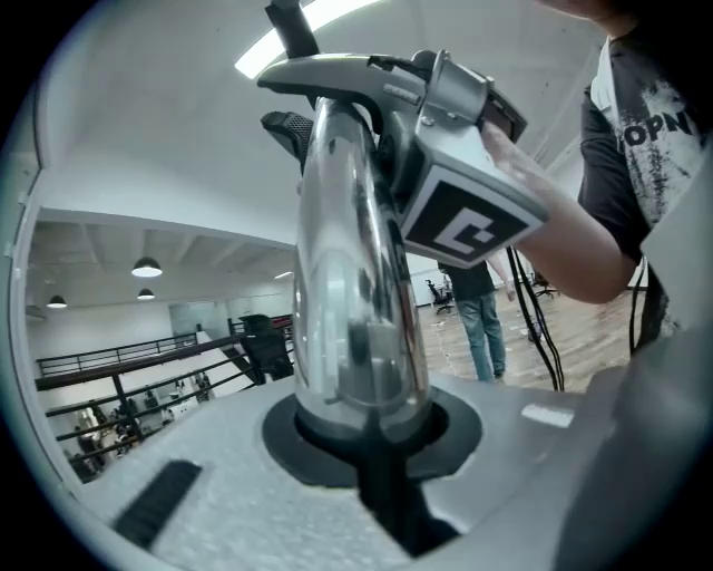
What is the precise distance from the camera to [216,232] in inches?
54.59

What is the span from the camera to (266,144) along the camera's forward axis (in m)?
1.990
